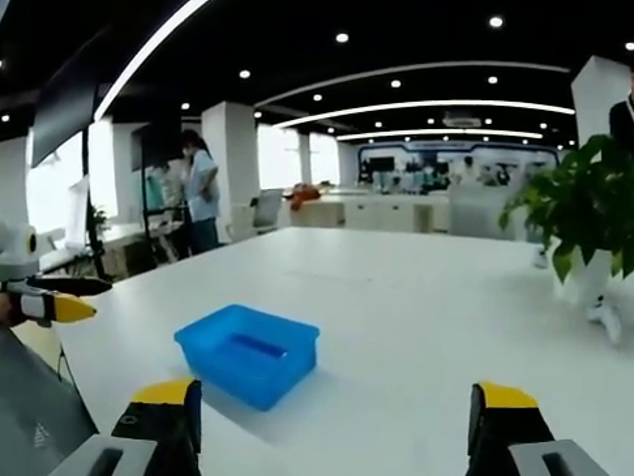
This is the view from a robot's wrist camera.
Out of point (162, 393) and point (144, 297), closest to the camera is point (162, 393).
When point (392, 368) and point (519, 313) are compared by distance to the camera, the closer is point (392, 368).
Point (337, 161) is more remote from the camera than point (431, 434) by 5499 mm.
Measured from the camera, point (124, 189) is 3628 mm away.
